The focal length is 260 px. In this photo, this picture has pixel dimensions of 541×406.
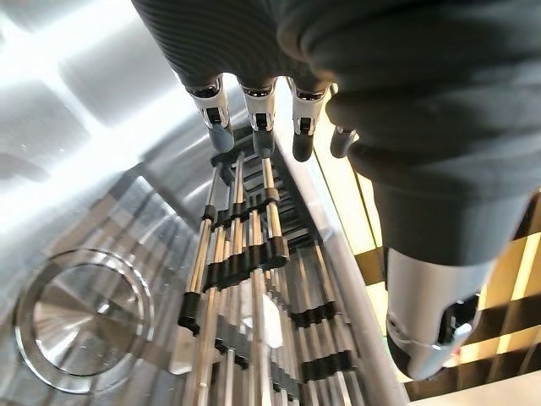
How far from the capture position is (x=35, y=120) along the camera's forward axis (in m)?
0.243

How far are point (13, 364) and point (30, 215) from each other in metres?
0.113

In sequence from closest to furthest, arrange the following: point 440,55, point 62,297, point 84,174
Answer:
1. point 440,55
2. point 62,297
3. point 84,174

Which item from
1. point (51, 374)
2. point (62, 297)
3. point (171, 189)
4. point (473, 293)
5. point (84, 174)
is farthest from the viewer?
point (171, 189)

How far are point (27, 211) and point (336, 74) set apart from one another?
0.272m

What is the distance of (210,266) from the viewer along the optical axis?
0.174 meters

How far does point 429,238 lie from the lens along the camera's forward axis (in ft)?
0.207

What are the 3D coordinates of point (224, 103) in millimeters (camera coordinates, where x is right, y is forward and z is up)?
(-26, 131, 57)

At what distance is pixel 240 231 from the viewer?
19.3cm

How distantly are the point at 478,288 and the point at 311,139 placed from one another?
0.120m

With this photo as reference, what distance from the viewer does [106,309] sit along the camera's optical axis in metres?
0.256

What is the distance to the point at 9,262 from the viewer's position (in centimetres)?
19.8

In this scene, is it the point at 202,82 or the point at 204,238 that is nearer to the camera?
the point at 202,82

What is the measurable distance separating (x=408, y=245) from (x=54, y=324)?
0.887ft

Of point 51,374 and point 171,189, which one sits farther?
point 171,189

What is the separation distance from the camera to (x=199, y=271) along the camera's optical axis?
7.01 inches

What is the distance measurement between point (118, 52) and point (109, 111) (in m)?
0.064

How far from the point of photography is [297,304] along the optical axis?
342mm

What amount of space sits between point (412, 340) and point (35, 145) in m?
0.319

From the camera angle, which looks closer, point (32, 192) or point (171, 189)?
point (32, 192)

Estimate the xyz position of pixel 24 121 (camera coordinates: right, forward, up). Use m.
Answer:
(-0.224, 0.234, 0.086)

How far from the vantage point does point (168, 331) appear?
0.313 meters

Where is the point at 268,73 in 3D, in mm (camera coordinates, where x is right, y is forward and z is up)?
(-3, 93, 51)
